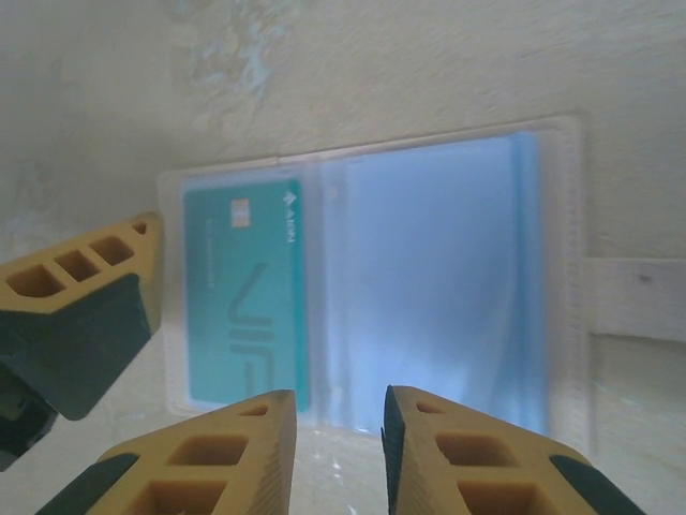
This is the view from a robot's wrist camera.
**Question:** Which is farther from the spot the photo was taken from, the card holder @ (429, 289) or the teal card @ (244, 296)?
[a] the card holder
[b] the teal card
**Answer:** b

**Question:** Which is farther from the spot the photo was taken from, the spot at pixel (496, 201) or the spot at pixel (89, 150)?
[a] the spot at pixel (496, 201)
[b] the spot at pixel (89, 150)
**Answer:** b

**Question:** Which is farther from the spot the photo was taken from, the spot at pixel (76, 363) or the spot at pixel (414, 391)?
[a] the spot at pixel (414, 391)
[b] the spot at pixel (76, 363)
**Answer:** b

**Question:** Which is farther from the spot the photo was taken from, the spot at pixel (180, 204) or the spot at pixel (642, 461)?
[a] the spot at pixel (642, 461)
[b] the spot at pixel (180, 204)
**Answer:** b

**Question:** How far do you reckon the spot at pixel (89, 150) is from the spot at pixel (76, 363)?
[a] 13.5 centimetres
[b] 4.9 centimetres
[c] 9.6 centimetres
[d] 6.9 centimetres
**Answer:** a

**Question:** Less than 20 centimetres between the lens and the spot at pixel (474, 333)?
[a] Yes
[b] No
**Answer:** a

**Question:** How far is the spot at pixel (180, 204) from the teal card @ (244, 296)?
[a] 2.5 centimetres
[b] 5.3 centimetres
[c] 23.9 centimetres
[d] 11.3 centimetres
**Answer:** b

